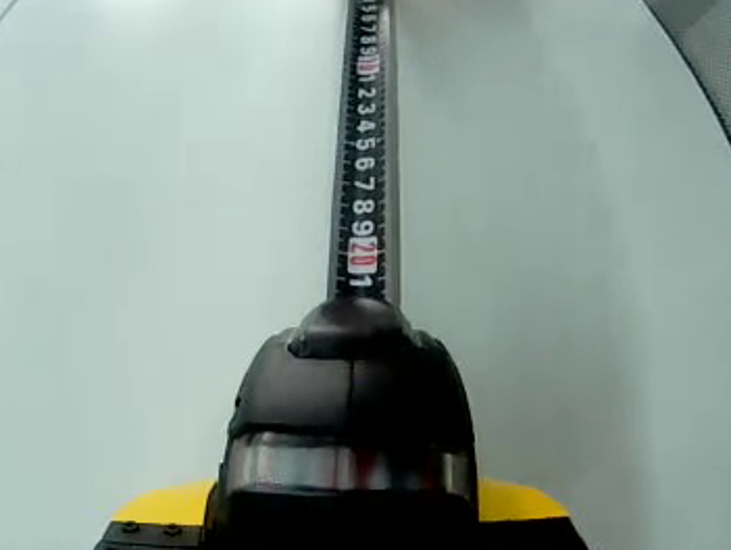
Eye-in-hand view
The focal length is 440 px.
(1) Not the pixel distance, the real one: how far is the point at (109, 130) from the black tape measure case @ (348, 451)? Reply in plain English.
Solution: The distance separating the point at (109, 130) and the black tape measure case @ (348, 451) is roughly 0.213 meters.
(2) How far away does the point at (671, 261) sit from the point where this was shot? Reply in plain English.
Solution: The distance from the camera to the point at (671, 261) is 0.160 meters.
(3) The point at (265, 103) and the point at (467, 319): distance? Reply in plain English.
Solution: The actual distance between the point at (265, 103) and the point at (467, 319) is close to 0.137 meters.
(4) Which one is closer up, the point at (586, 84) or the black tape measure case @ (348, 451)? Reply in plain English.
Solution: Of the two, the point at (586, 84) and the black tape measure case @ (348, 451), the one nearest the camera is the black tape measure case @ (348, 451).
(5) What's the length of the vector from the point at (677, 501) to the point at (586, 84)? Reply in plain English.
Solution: The direct distance between the point at (677, 501) and the point at (586, 84) works out to 0.205 meters.
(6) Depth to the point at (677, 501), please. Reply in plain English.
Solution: The distance from the camera to the point at (677, 501) comes out to 0.123 meters.
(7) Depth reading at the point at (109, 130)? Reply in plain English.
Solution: The photo places the point at (109, 130) at a depth of 0.198 meters.
